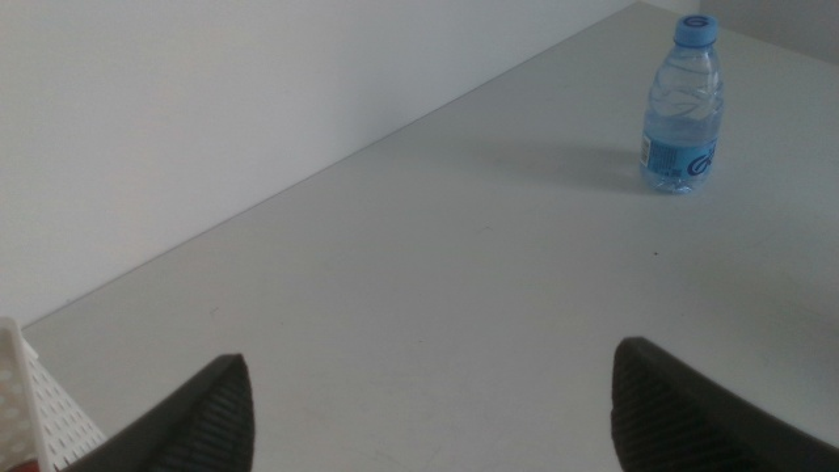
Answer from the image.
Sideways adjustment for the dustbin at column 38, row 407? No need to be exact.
left: 23 cm

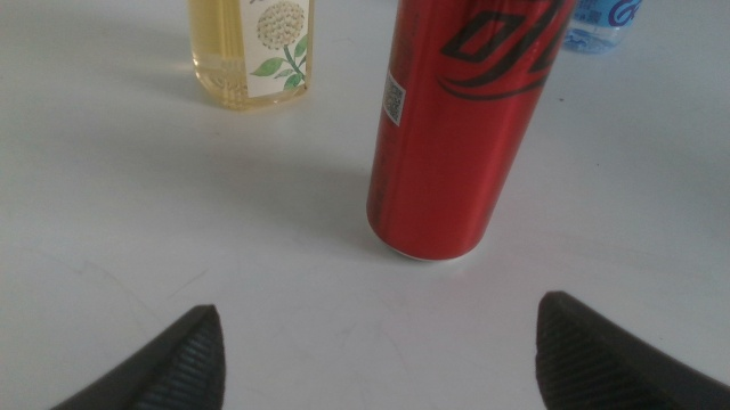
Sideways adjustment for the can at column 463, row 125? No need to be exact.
right: 3 cm

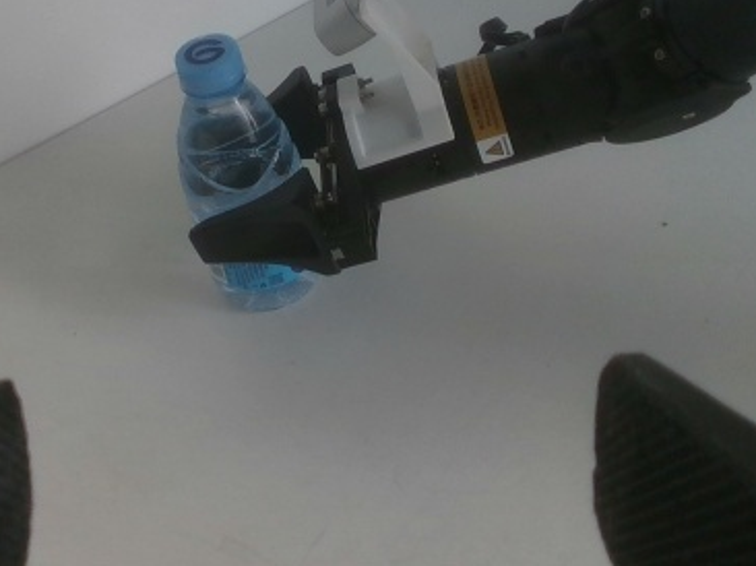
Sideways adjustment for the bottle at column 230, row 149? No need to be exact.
left: 3 cm

